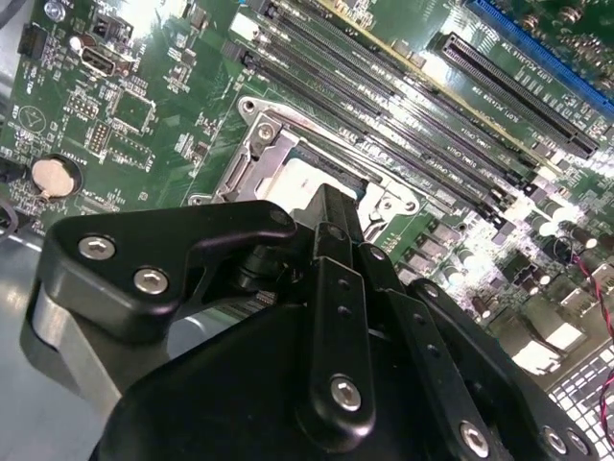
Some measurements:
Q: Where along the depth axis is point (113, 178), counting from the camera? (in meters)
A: 0.19 meters
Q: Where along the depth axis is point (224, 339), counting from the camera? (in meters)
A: 0.07 meters
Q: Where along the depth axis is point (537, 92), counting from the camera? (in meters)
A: 0.17 meters
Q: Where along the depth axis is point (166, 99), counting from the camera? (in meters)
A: 0.18 meters
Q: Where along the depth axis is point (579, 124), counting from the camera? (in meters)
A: 0.18 meters
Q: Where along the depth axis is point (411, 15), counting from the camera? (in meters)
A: 0.16 meters
